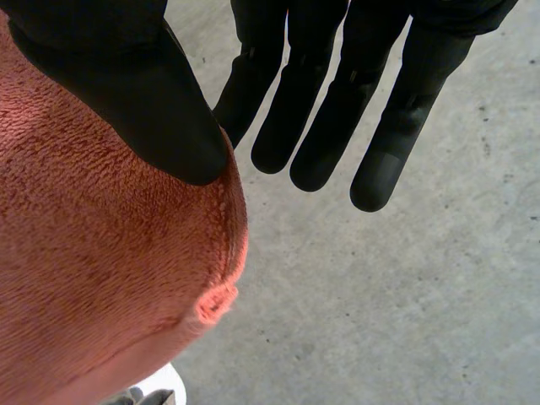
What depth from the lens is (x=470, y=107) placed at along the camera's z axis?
656mm

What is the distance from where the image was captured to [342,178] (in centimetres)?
68.1

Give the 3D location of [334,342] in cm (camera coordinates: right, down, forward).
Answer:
(14.4, 30.3, 70.5)

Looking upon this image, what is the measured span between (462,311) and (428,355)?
0.118 metres

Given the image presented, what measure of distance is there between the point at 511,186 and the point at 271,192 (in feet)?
1.586

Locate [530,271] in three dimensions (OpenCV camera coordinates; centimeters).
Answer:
(53.5, 14.5, 66.9)

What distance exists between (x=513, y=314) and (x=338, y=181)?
0.452m

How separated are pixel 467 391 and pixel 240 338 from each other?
0.494 metres

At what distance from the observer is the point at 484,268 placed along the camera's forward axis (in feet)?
2.217

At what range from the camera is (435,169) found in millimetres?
669

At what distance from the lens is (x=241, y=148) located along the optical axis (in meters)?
0.686

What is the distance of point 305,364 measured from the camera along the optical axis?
2.336 feet

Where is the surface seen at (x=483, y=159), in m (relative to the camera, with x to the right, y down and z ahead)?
(0.435, -0.080, 0.662)

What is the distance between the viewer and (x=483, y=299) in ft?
2.232

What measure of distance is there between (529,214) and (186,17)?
0.796 metres

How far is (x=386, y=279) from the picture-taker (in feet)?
2.264

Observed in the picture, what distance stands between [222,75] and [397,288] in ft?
1.864

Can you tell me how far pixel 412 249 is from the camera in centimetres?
68.3
